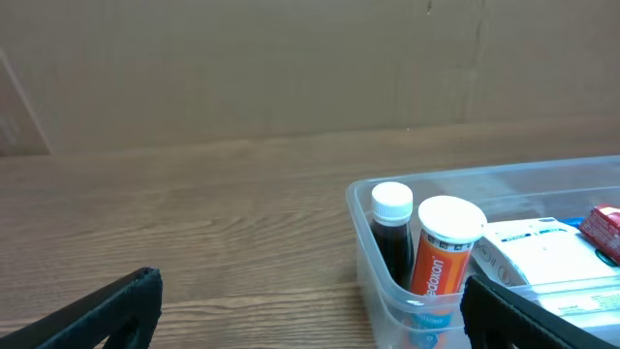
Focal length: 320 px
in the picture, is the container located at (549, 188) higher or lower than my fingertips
higher
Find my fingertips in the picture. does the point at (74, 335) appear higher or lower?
lower
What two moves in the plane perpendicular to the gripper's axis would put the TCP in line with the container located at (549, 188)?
right: 9.0 in, down: 2.8 in
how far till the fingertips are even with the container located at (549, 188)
7.6 in
